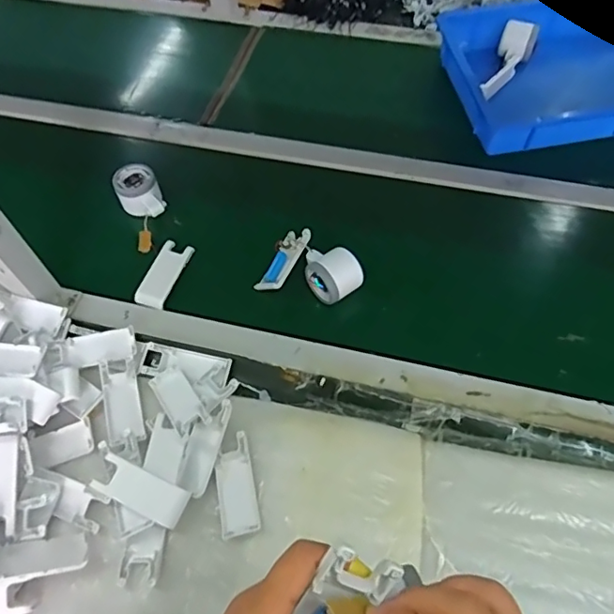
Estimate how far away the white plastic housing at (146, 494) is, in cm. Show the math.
Endpoints: (91, 481), (176, 525)
True span ≈ 9.8 cm
Span in the image = sqrt((176 - 91)^2 + (525 - 481)^2) = 96 px
Focal length ≈ 530 px
Distance from the camera = focal length * true span / span in the image = 530 * 9.8 / 96 = 54.1 cm
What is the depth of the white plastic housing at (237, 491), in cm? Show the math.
Endpoints: (237, 431), (248, 534)
True span ≈ 10.8 cm
Span in the image = sqrt((248 - 237)^2 + (534 - 431)^2) = 104 px
Distance from the camera = focal length * true span / span in the image = 530 * 10.8 / 104 = 55.0 cm
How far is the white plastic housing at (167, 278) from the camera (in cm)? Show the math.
Endpoints: (173, 241), (138, 304)
True span ≈ 9.7 cm
Span in the image = sqrt((173 - 138)^2 + (304 - 241)^2) = 72 px
Distance from the camera = focal length * true span / span in the image = 530 * 9.7 / 72 = 71.4 cm
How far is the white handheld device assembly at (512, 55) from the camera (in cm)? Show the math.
Endpoints: (522, 21), (488, 100)
True span ≈ 14.3 cm
Span in the image = sqrt((522 - 488)^2 + (100 - 21)^2) = 86 px
Distance from the camera = focal length * true span / span in the image = 530 * 14.3 / 86 = 88.1 cm
